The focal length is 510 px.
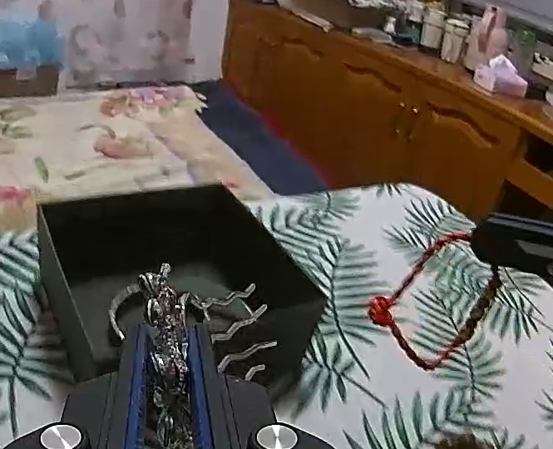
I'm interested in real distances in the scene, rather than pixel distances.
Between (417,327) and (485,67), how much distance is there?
1288 millimetres

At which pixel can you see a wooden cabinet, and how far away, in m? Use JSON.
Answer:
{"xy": [402, 111], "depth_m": 1.577}

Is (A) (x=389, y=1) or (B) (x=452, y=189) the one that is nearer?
(B) (x=452, y=189)

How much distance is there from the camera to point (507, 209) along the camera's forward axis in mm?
1369

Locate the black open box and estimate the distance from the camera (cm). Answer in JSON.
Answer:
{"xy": [252, 253], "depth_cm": 32.0}

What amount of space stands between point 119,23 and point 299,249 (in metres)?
1.907

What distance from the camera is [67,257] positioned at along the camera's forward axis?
0.297 meters

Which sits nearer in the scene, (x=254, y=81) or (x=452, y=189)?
(x=452, y=189)

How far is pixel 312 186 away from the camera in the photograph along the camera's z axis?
1140mm

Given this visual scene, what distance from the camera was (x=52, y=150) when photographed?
106.2 centimetres

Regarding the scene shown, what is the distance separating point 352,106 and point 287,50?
426 mm

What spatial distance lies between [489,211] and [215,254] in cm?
122.1

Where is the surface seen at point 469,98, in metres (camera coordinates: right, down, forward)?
(0.568, -0.350, 1.372)

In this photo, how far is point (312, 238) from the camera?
41.9 centimetres

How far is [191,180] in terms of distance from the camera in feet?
3.478

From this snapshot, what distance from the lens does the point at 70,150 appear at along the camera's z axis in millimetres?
1083

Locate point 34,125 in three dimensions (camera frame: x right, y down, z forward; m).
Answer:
(-0.584, -0.243, 1.132)

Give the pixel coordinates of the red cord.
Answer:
(406,323)

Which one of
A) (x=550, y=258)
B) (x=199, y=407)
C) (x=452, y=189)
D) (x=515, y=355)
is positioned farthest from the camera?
(x=452, y=189)

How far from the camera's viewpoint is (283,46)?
1990 mm
